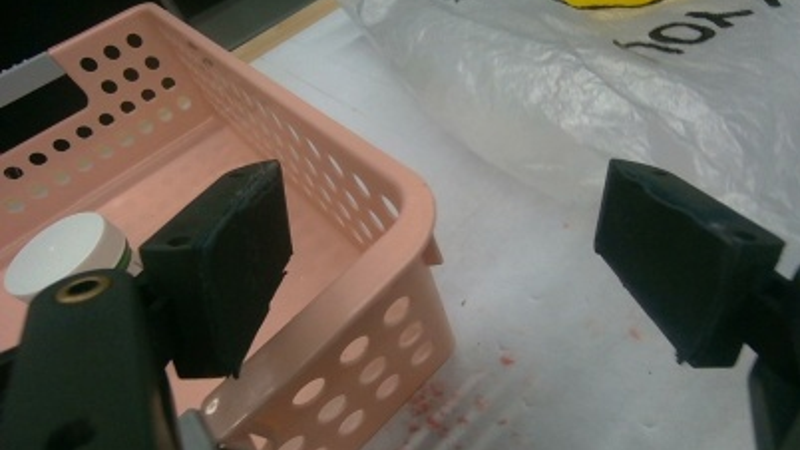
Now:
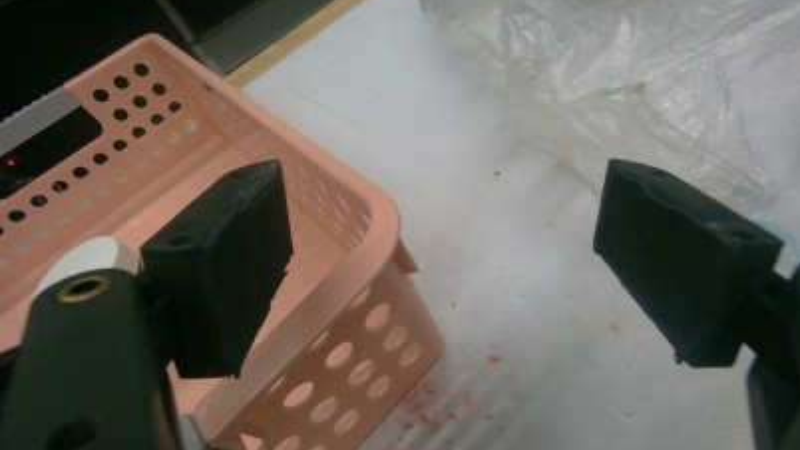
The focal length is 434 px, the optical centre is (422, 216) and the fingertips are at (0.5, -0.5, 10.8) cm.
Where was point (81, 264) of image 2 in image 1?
[61, 241]
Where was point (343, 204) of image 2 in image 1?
[360, 186]
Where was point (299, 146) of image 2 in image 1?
[316, 122]
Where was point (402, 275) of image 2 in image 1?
[426, 268]
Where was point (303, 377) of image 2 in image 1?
[316, 373]
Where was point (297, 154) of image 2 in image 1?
[312, 131]
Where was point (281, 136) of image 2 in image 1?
[294, 111]
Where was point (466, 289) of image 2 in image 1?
[477, 288]
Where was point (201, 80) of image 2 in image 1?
[203, 55]
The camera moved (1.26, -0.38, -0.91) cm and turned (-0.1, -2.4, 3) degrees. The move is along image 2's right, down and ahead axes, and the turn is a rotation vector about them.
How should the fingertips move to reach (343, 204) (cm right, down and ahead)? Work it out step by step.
Same point in image 1: (360, 186)
Lens distortion: small
Without the rotation = (360, 186) rotated by (0.1, 2.4, -3) degrees = (377, 188)
Parallax in x = 377 − 343 = 34 px
Pixels from centre = 377 − 422 = -45 px
Depth = (focal length × move right − pixels from centre × move ahead) ÷ parallax = (434 × 1.26 − (-45) × (-0.91)) ÷ 34 = (546.84 − 40.95) ÷ 34 = 505.89 ÷ 34 = 14.9 cm
Right of the camera = (x − centre x) × depth ÷ focal length = (343 − 422) × 14.9 ÷ 434 = -2.7 cm
Down from the camera = (y − centre y) × depth ÷ focal length = (204 − 216) × 14.9 ÷ 434 = -0.4 cm
Offset = (right, down, depth) − fingertips = (-2.7, -0.4, 14.9) − (0.5, -0.5, 10.8) = (-3.2, 0.1, 4.1) cm
Between the fingers? no
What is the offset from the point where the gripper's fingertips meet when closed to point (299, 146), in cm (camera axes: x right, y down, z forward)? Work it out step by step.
Same point in image 1: (316, 122)
Lens distortion: small
Without the rotation = (316, 122) rotated by (0.1, 2.4, -3) degrees = (330, 127)
Parallax in x = 330 − 299 = 31 px
Pixels from centre = 330 − 422 = -92 px
Depth = (focal length × move right − pixels from centre × move ahead) ÷ parallax = (434 × 1.26 − (-92) × (-0.91)) ÷ 31 = (546.84 − 83.72) ÷ 31 = 463.12 ÷ 31 = 14.9 cm
Right of the camera = (x − centre x) × depth ÷ focal length = (299 − 422) × 14.9 ÷ 434 = -4.2 cm
Down from the camera = (y − centre y) × depth ÷ focal length = (146 − 216) × 14.9 ÷ 434 = -2.4 cm
Offset = (right, down, depth) − fingertips = (-4.2, -2.4, 14.9) − (0.5, -0.5, 10.8) = (-4.7, -1.9, 4.1) cm
Between the fingers? no
